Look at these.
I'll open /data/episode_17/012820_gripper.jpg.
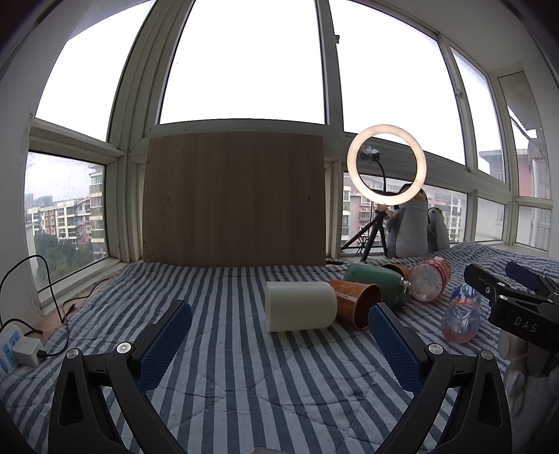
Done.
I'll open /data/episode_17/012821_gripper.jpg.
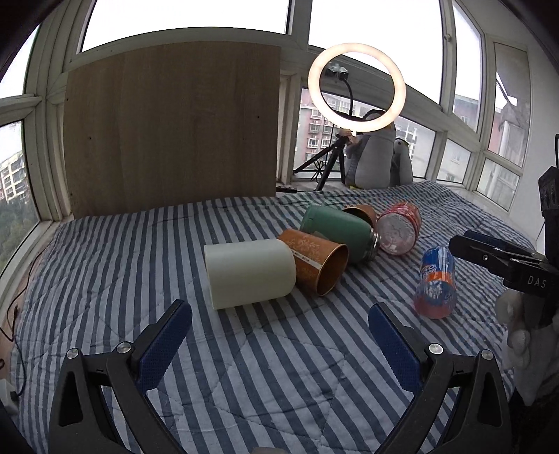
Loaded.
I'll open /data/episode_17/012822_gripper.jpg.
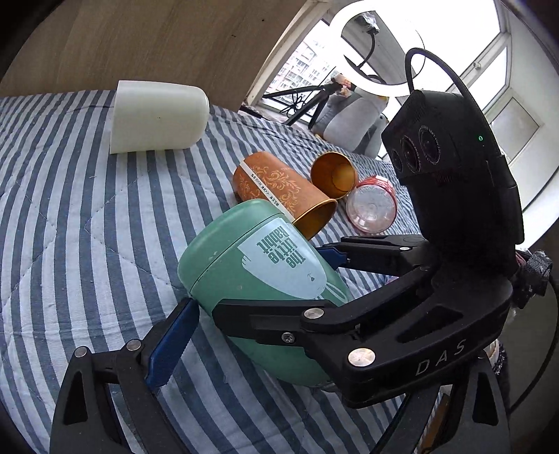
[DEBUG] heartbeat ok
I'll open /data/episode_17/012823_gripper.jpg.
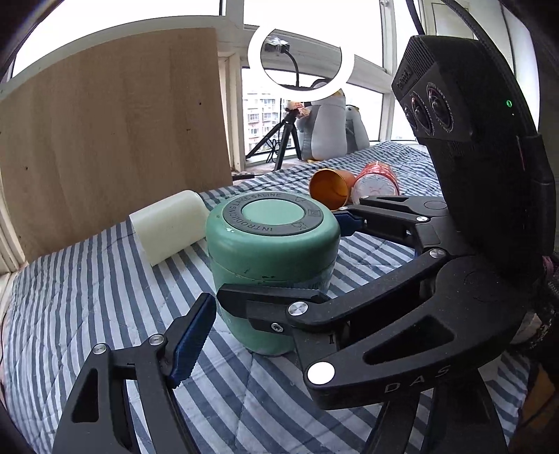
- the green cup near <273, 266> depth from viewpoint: 9.5 centimetres
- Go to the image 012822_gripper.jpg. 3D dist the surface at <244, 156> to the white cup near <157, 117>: 14.1 centimetres
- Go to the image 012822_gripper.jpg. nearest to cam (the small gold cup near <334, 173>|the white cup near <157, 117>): The white cup
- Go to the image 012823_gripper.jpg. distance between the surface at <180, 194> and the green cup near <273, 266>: 22.2 centimetres
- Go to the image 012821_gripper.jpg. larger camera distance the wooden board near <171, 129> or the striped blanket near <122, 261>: The wooden board
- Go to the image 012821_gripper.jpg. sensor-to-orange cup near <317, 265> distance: 24.5 centimetres
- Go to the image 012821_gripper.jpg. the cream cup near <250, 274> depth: 21.4 centimetres
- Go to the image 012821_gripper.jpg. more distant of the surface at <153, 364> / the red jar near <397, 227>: The red jar near <397, 227>
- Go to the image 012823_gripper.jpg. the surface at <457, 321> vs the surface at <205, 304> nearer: The surface at <457, 321>
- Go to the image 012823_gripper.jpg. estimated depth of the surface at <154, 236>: 22.5 centimetres
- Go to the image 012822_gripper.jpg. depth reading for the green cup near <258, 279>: 9.9 centimetres
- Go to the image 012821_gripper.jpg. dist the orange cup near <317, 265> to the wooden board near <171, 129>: 42.0 centimetres
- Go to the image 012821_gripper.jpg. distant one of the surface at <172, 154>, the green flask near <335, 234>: The surface at <172, 154>
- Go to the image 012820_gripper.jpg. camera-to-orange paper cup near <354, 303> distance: 28.2 centimetres
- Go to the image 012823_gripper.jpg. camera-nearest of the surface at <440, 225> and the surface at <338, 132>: The surface at <440, 225>
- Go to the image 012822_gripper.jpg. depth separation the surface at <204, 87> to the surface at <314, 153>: 14.0 centimetres
